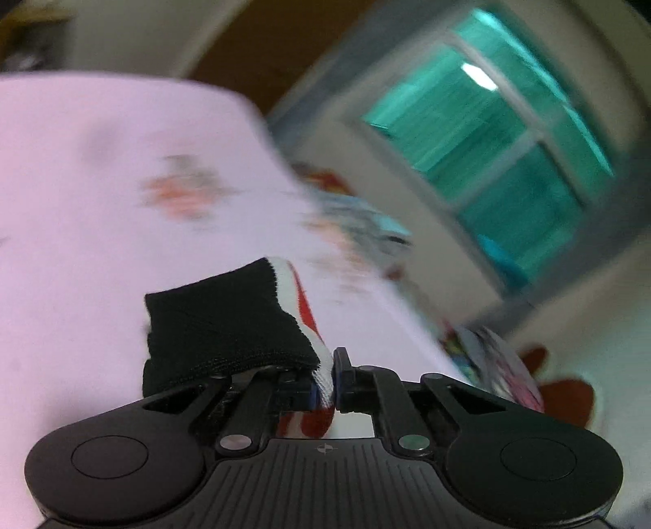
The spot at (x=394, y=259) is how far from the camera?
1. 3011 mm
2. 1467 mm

2

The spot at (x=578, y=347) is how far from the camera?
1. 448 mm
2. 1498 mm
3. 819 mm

2

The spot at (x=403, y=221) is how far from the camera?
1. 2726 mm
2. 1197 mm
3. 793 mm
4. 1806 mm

4

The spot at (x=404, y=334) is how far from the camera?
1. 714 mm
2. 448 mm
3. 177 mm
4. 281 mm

2

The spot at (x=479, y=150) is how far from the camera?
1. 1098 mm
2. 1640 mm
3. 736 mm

2

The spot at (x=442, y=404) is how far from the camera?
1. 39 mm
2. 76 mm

2

